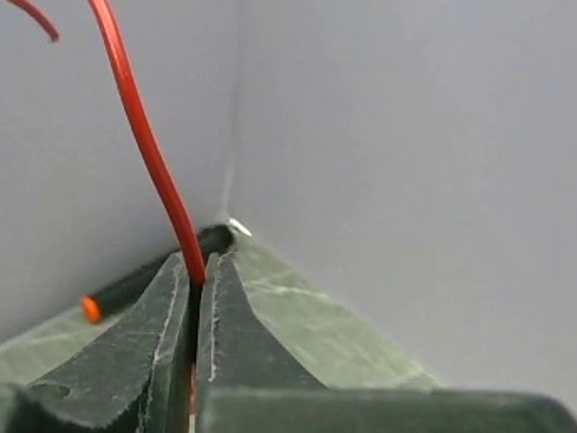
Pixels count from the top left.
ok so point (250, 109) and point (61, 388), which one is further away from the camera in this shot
point (250, 109)
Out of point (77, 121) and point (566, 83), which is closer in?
point (566, 83)
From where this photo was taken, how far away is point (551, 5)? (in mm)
582
